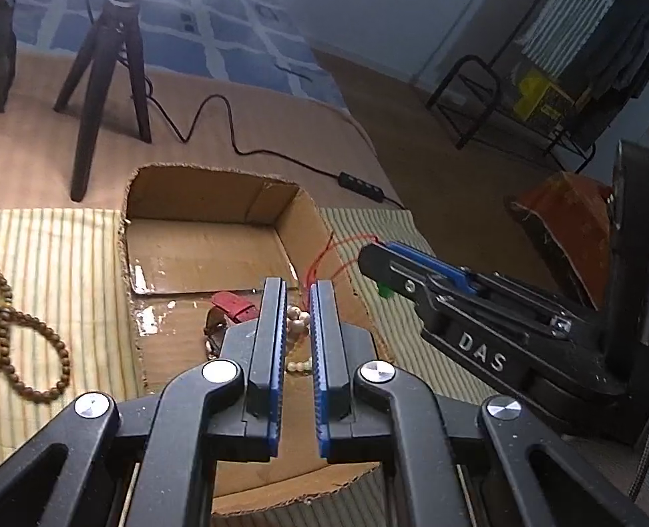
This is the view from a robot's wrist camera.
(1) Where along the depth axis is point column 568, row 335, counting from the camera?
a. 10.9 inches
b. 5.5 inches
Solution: b
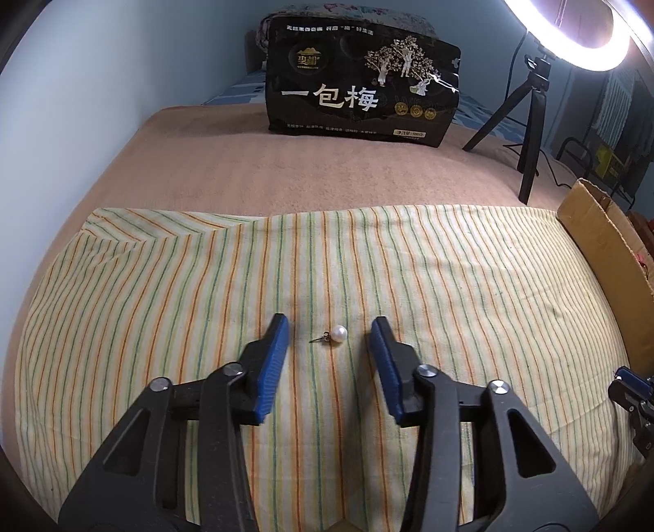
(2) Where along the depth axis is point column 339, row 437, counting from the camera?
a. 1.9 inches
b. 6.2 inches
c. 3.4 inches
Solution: c
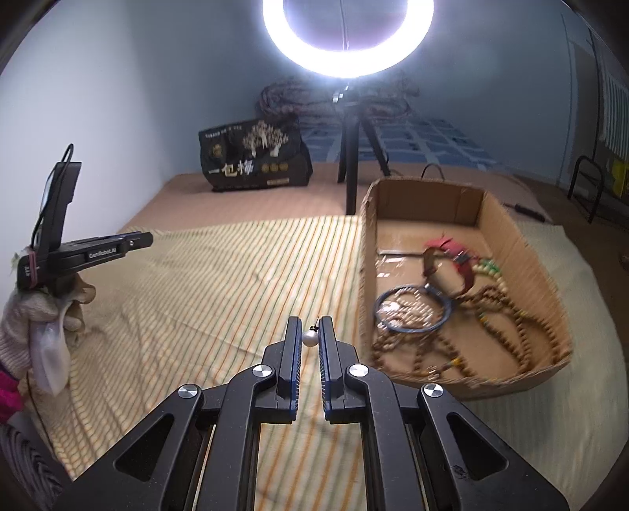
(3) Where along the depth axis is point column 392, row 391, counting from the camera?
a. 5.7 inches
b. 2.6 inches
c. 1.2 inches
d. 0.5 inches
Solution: b
